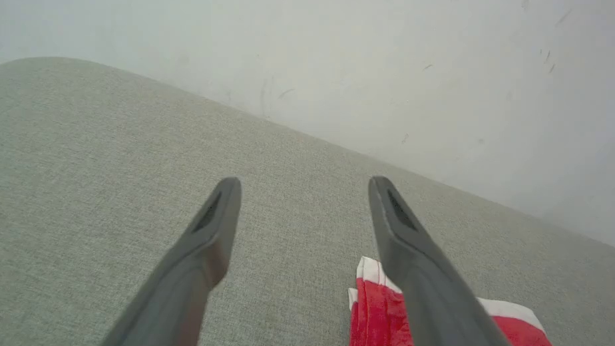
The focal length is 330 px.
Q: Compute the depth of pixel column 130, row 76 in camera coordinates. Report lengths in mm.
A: It's 428 mm away.
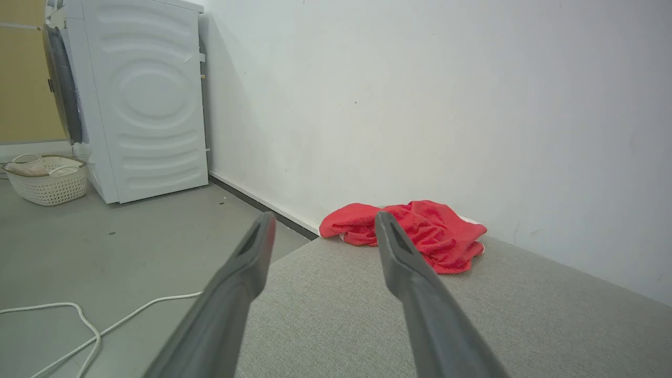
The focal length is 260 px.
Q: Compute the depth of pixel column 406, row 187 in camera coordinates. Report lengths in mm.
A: It's 768 mm away.
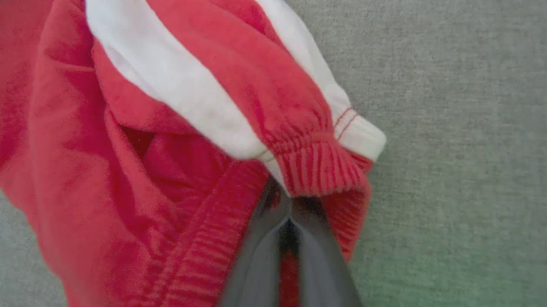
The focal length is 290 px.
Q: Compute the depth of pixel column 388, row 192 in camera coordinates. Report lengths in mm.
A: It's 100 mm away.
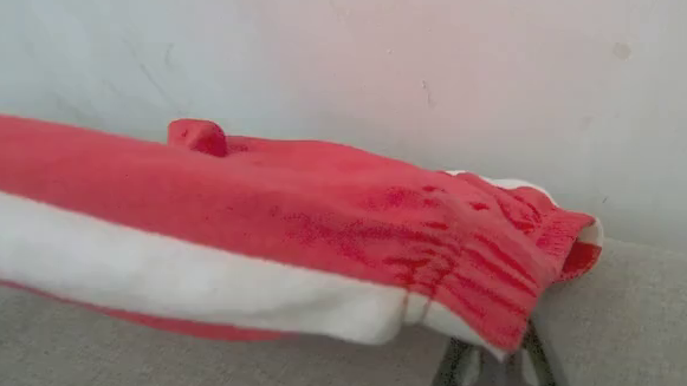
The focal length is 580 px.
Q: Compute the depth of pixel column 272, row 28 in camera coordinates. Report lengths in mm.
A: It's 405 mm away.
